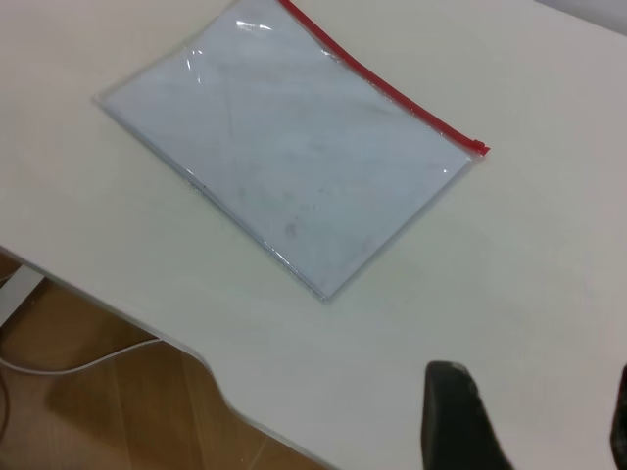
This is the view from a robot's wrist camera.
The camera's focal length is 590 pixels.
- What is the true 3D distance from pixel (435, 318) to pixel (579, 446)? Roughly is fine.
- 6 inches.
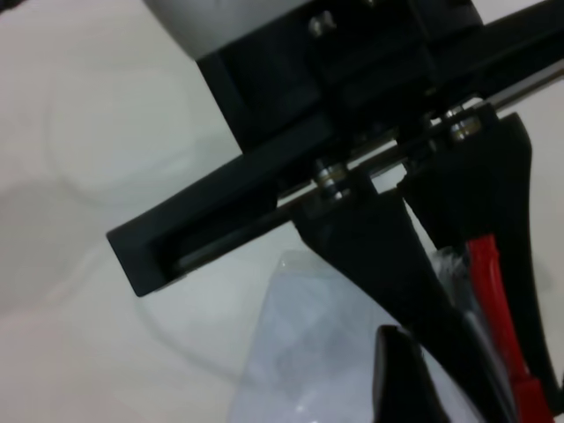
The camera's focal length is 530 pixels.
- What is the true 3D distance from pixel (483, 202) to pixel (135, 94)? Roughly is fine.
- 15 inches.
